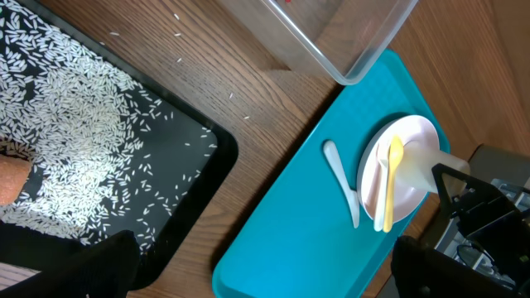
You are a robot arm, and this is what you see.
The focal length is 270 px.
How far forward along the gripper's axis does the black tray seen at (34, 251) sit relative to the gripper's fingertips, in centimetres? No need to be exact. 10 cm
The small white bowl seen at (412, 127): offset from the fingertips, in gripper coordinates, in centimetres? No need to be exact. right 24 cm / down 9 cm / forward 33 cm
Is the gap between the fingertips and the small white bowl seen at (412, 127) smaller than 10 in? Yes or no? no
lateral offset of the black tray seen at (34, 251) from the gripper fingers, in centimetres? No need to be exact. left 20 cm
